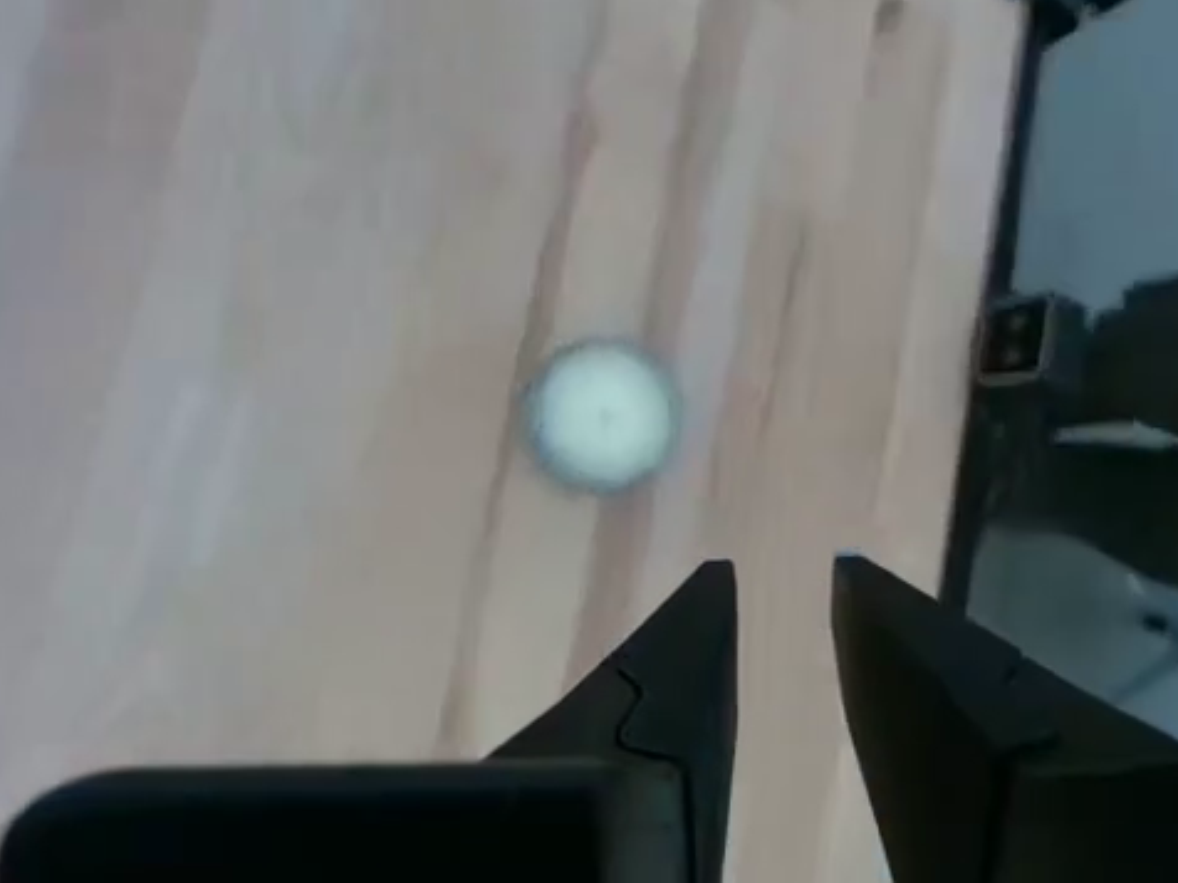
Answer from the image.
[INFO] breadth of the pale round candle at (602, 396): 6.5 centimetres
